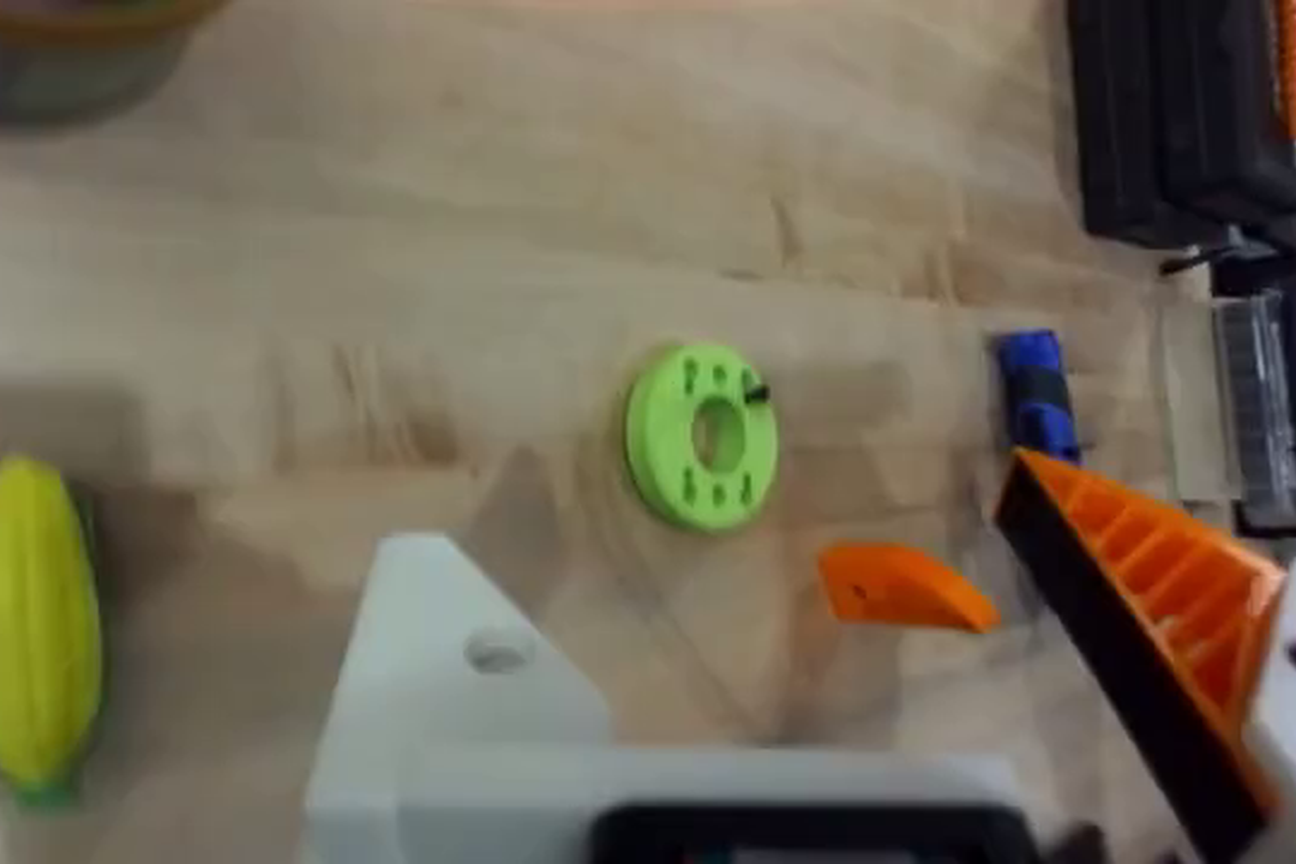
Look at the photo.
The estimated width of the wedge at (906, 589) is 0.04 m.
